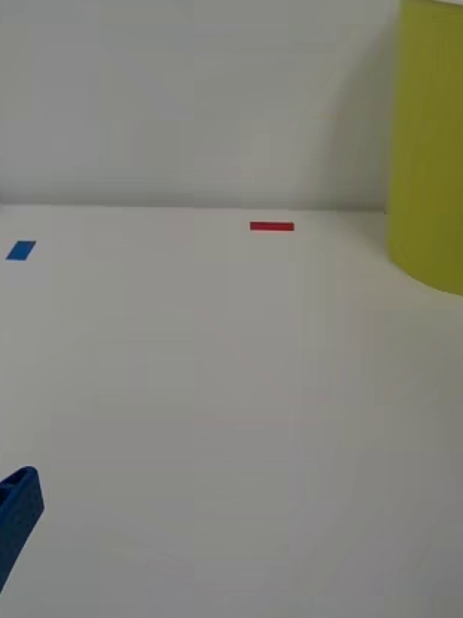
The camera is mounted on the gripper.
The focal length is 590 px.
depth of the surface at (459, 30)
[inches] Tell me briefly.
Looking through the camera, the surface at (459, 30) is about 15.0 in away.
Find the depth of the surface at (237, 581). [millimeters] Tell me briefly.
Looking through the camera, the surface at (237, 581) is about 281 mm away.
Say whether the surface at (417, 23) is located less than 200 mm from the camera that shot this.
No.
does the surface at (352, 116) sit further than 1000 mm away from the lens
No.
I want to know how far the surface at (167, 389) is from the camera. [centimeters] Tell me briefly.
The distance from the camera to the surface at (167, 389) is 39.7 cm.
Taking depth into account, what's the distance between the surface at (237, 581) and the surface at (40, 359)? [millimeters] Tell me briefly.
The surface at (40, 359) lies at a distance from the surface at (237, 581) of about 221 mm.
